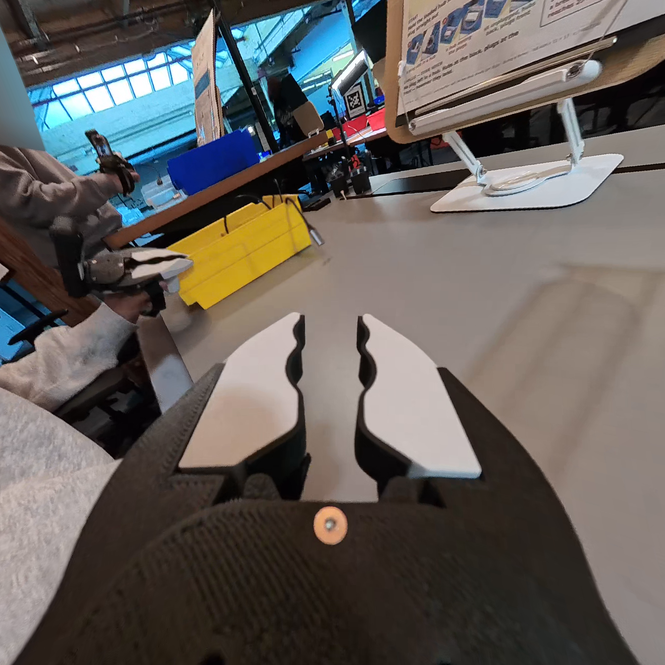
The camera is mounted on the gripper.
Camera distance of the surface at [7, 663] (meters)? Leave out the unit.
0.134

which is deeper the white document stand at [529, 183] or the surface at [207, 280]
surface at [207, 280]

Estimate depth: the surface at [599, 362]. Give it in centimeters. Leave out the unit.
19.4

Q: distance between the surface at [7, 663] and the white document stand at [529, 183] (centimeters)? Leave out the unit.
66.3

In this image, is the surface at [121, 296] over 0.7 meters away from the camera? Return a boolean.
false

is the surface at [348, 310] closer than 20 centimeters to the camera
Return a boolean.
false

